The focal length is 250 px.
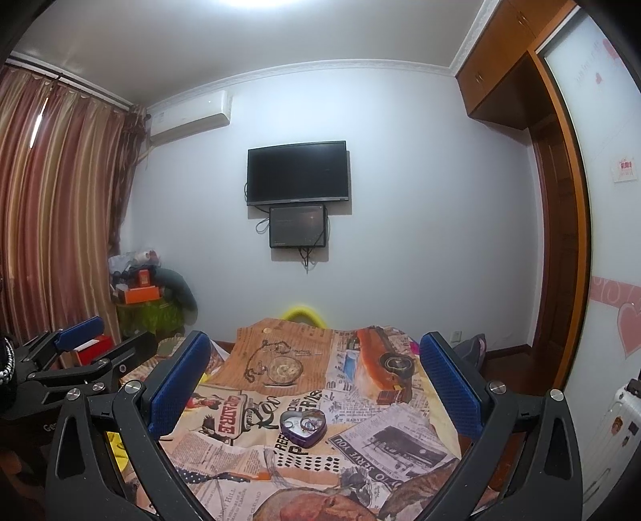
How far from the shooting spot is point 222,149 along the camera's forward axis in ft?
5.797

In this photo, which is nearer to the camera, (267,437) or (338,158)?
(267,437)

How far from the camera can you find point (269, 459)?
1.156 ft

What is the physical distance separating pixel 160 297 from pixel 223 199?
2.930 feet

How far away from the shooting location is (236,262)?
181.6cm

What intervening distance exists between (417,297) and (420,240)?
0.410 m

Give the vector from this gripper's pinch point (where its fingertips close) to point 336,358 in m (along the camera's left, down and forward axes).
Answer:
(-0.090, 0.313, 0.753)

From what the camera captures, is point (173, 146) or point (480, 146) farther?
point (173, 146)

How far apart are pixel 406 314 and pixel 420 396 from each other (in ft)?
3.489

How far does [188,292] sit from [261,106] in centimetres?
161.0

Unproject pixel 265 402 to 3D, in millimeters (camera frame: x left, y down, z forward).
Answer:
(125, 369, 585)

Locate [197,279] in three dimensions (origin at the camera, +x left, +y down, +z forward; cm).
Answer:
(93.3, 11.6, 187.2)

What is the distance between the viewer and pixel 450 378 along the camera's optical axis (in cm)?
9.0

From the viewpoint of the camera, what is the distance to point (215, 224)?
1818 millimetres

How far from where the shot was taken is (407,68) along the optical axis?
58.68 inches

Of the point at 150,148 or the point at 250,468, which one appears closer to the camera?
the point at 250,468

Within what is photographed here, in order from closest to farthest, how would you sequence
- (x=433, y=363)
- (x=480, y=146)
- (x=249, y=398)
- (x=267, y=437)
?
(x=433, y=363) → (x=267, y=437) → (x=249, y=398) → (x=480, y=146)

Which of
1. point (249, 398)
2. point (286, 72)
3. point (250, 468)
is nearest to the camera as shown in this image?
point (250, 468)

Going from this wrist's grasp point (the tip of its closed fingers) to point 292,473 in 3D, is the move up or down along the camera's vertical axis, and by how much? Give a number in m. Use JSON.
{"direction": "down", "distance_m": 0.325}

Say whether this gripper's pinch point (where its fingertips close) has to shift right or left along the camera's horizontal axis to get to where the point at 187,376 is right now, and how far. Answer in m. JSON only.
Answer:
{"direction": "left", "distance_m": 0.057}

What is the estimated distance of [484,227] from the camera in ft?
5.042

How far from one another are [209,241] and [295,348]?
1.275 metres

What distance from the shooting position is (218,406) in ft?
1.715

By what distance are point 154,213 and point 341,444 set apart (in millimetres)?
2273

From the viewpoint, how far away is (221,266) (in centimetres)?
183.5

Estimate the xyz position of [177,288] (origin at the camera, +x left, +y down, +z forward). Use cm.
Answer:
(103.0, 17.7, 169.8)

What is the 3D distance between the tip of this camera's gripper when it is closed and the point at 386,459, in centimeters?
41.2
